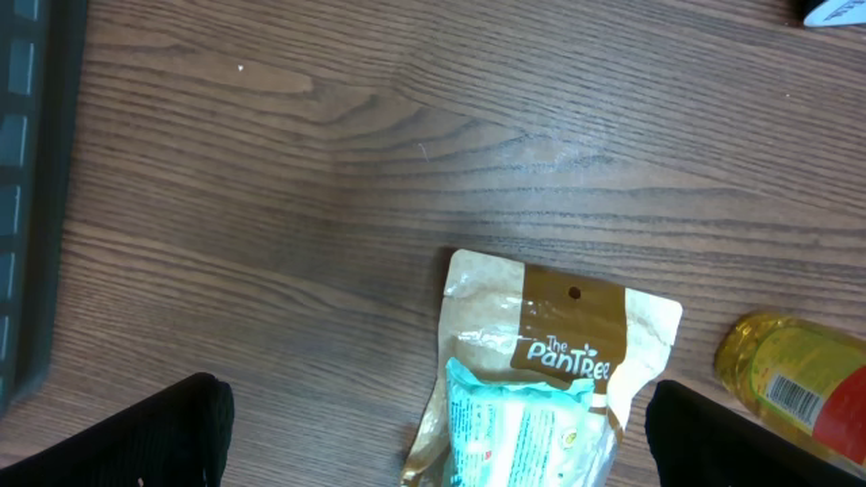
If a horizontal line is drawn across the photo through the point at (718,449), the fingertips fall above it.
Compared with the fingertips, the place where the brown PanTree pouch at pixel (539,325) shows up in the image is higher.
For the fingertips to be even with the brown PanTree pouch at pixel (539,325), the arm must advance 5 inches.
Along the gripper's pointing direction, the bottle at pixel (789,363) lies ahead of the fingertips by 4 inches.
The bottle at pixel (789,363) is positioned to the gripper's right.
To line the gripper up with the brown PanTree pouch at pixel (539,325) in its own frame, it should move 2 inches right and 3 inches down.
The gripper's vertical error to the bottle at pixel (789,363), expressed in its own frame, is 3 inches down.
